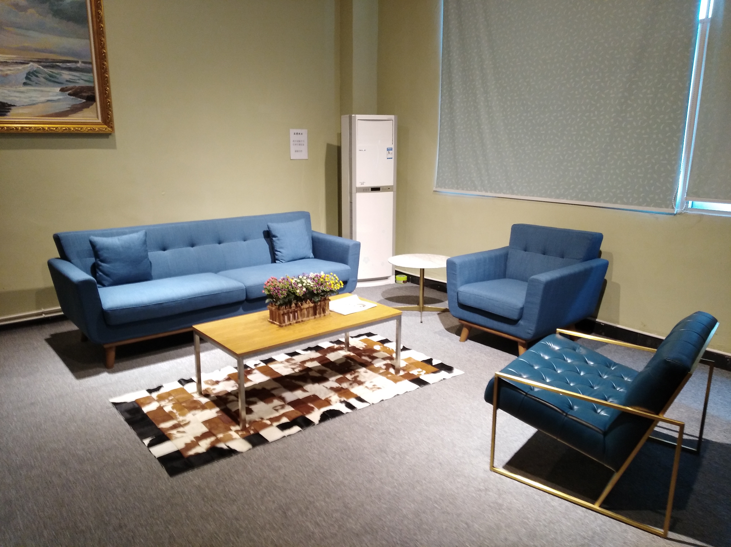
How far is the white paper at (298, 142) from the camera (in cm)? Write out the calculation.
Edge pixels: (298, 129), (299, 159)
Actual size ≈ 31.9 cm
Apparent size = √((299 − 298)² + (159 − 129)²) = 30 px
Focal length ≈ 550 px
Depth = focal length × actual size ÷ apparent size = 550 × 31.9 ÷ 30 = 584.8 cm
